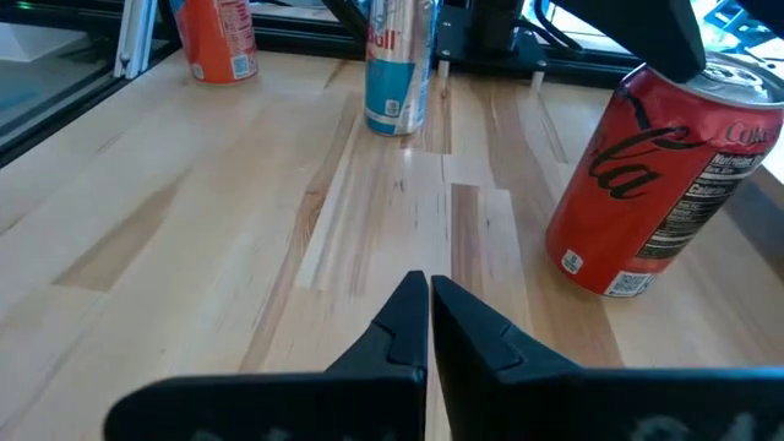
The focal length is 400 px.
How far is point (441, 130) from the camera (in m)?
0.360
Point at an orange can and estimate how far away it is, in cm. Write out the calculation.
Pixel: (213, 20)
Endpoints: (182, 44), (252, 33)
Span in pixels = √((252 − 182)² + (44 − 33)²) = 71 px
Real span ≈ 6.4 cm
Distance from the camera = focal length × real span / span in pixels = 400 × 6.4 / 71 = 36.1 cm
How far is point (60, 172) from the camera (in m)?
0.277
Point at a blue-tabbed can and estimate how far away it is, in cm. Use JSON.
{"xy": [401, 31], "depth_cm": 28.4}
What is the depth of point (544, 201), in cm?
29.4
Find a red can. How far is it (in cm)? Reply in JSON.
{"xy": [684, 139], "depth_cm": 15.4}
